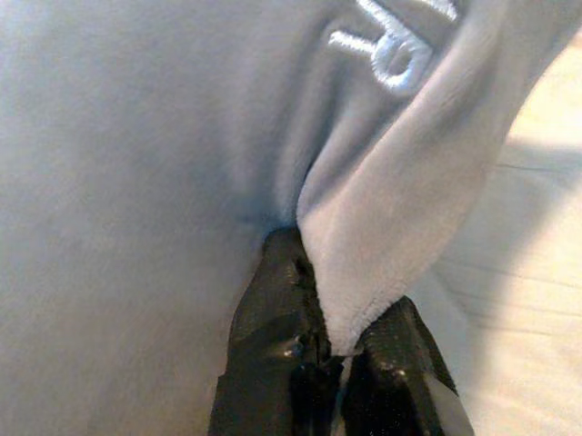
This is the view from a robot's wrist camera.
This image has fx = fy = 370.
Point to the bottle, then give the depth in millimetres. Not in the image
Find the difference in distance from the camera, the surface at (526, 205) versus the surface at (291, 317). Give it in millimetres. 165
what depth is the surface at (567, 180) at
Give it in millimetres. 231
